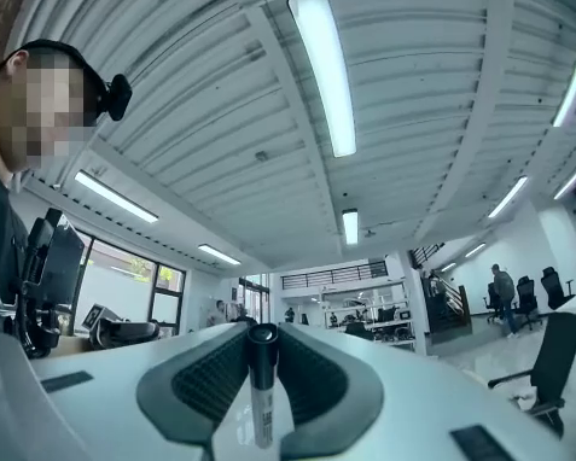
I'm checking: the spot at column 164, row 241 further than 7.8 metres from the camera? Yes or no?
no
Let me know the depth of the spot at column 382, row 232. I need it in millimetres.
The spot at column 382, row 232 sits about 3847 millimetres away.
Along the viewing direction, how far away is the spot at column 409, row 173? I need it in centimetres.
Somewhere near 227.0 centimetres.
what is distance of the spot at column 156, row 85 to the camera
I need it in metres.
1.021 metres or so.
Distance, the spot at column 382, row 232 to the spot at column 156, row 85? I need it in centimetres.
About 435.6 centimetres.
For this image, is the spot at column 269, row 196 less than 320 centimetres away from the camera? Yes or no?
yes
